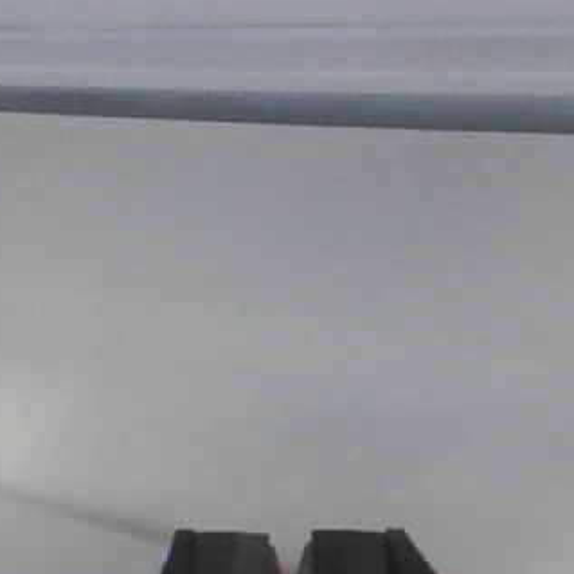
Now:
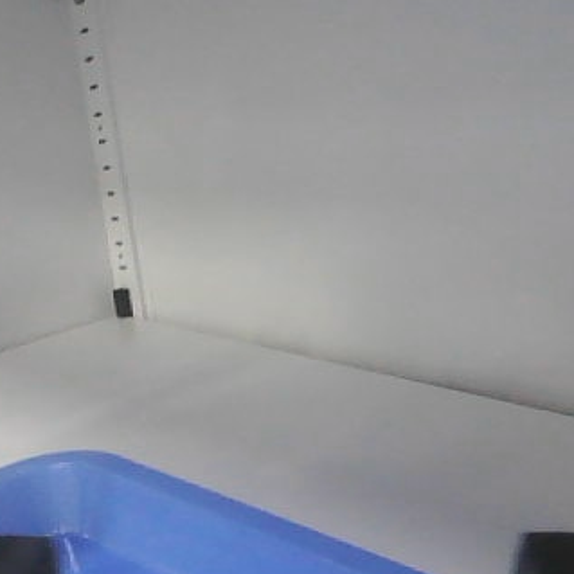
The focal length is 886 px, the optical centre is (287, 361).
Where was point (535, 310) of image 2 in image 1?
[200, 462]
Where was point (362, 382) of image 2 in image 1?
[49, 518]
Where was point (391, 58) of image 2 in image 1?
[93, 243]
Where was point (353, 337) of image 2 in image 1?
[44, 476]
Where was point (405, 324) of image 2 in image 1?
[92, 467]
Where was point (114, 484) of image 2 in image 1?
out of view
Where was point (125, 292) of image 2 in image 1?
out of view
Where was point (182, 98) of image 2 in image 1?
out of view
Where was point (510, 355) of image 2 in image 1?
[179, 498]
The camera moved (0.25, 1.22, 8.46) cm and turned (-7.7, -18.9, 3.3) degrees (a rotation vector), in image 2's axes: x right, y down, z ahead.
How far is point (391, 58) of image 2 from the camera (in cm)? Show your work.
In image 1: (93, 243)
Lens distortion: small
Without the rotation = (93, 243) rotated by (7.7, 18.9, -3.3) degrees = (378, 124)
Parallax in y = 124 − 58 = 66 px
Pixels from centre = 124 − 361 = -237 px
Depth = (focal length × move down − pixels from centre × move ahead) ÷ parallax = (886 × 1.22 − (-237) × 8.46) ÷ 66 = (1080.92 − (-2005.02)) ÷ 66 = 3085.94 ÷ 66 = 46.8 cm
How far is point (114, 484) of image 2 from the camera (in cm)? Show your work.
In image 1: out of view, so can't triangulate
Depth ≈ 37.0 cm
